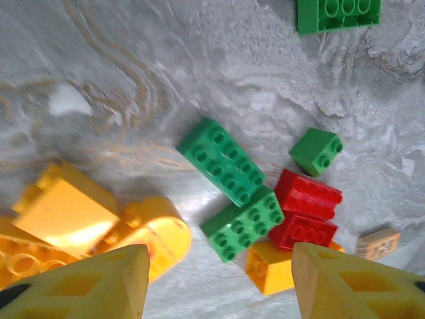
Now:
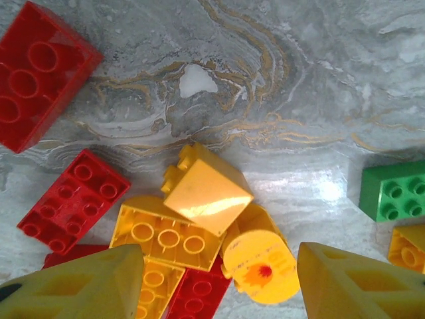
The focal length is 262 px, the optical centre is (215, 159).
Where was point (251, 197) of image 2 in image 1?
[118, 219]
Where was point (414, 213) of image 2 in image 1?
[260, 231]
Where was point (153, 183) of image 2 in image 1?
[5, 202]
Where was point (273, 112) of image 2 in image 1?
[147, 139]
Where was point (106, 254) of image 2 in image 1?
on the gripper
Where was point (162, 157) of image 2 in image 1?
[21, 174]
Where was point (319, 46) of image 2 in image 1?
[189, 87]
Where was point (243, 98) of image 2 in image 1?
[118, 123]
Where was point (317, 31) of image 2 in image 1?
[187, 75]
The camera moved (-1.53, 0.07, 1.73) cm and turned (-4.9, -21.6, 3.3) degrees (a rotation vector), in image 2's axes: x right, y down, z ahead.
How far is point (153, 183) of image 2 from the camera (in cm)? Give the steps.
Same point in image 1: (5, 202)
Lens distortion: small
With the camera's turn undone = (5, 202) rotated by (4.9, 21.6, -3.3) degrees = (137, 181)
Disparity in x = 137 - 153 = -16 px
Pixels from centre = 137 - 215 = -78 px
Depth = (focal length * move right - pixels from centre * move ahead) / disparity = (262 * (-1.53) - (-78) * 1.73) / (-16) = (-400.86 - (-134.94)) / (-16) = -265.92 / (-16) = 16.6 cm
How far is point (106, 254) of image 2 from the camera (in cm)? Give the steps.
Same point in image 1: it moves with the camera, so can't triangulate
Depth ~ 8.2 cm
